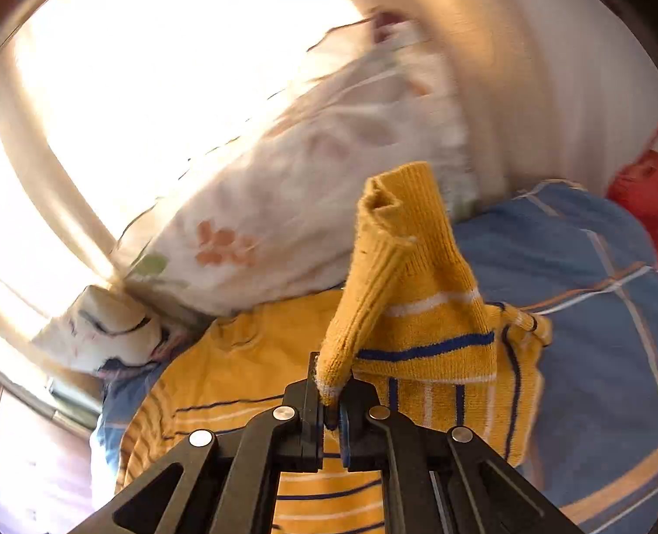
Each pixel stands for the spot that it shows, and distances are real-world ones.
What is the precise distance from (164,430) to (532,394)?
0.54 metres

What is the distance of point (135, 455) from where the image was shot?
34.2 centimetres

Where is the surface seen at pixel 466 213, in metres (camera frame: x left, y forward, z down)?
(-0.207, 0.362, -0.083)

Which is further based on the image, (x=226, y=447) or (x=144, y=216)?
(x=144, y=216)

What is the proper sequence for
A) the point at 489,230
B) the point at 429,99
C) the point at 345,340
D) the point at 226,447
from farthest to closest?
the point at 489,230 > the point at 429,99 > the point at 345,340 > the point at 226,447

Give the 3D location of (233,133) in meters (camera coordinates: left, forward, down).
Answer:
(0.118, 0.294, -0.171)

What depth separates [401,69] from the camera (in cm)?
22.5

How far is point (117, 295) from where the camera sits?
35.4 centimetres

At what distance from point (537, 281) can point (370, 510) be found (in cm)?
28.8

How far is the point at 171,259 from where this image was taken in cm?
32.6

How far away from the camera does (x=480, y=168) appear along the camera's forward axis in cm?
33.1

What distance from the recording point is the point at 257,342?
0.38m

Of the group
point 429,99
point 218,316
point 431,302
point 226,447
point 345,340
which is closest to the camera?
point 226,447

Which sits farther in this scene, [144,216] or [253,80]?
[144,216]

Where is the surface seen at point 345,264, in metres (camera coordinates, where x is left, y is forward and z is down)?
(-0.023, 0.381, -0.004)

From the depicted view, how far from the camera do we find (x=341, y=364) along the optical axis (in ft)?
0.28

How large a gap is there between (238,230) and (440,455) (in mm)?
307

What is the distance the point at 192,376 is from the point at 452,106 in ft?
1.90

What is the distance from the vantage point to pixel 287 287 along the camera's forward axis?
1.286ft

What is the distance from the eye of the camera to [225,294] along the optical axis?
38.5 cm

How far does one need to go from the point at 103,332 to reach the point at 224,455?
0.47 metres

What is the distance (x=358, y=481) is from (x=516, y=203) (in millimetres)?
387

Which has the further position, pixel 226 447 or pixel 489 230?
pixel 489 230
